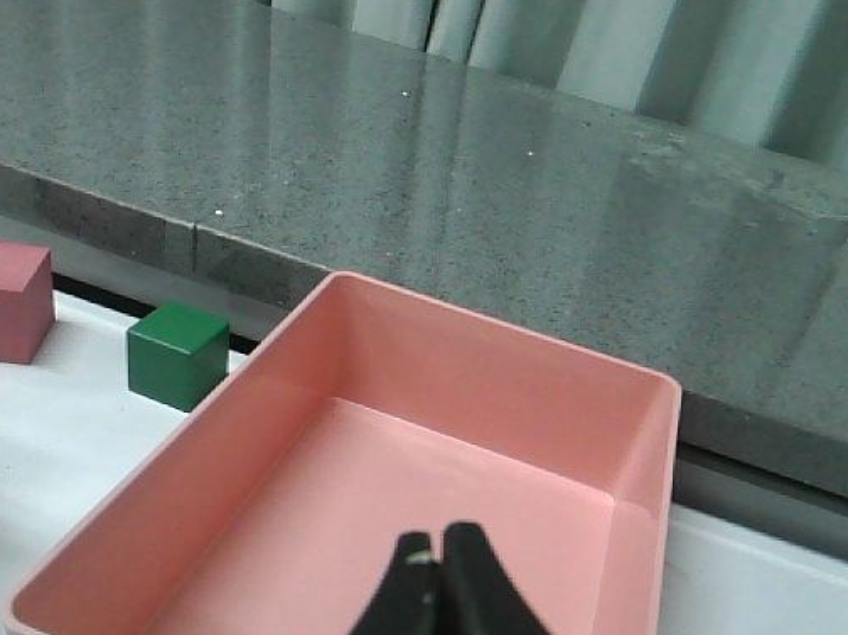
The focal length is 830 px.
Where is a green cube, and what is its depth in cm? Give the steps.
Pixel: (179, 346)
Endpoints: (160, 401), (191, 308)
Size in pixels = √((191 − 160)² + (401 − 308)²) = 98 px
True size ≈ 6.7 cm
Depth = focal length × true size ÷ size in pixels = 830 × 6.7 ÷ 98 = 56.7 cm
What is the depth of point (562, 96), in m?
1.082
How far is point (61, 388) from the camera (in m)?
0.563
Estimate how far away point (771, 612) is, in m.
0.518
